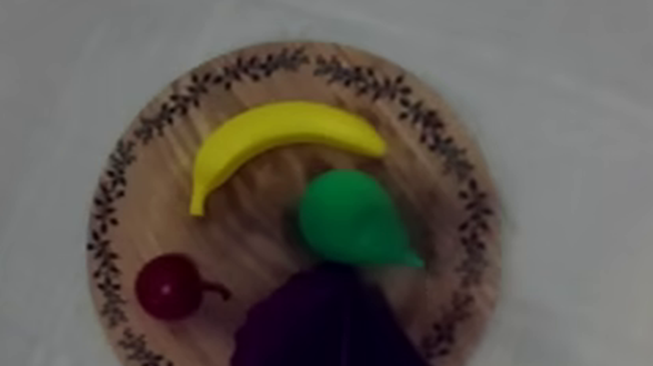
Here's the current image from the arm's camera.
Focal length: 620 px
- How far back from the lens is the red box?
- red box not found
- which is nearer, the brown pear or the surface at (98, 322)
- brown pear not found
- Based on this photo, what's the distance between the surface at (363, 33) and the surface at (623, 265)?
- 10 inches
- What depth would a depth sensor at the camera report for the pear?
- 15 inches
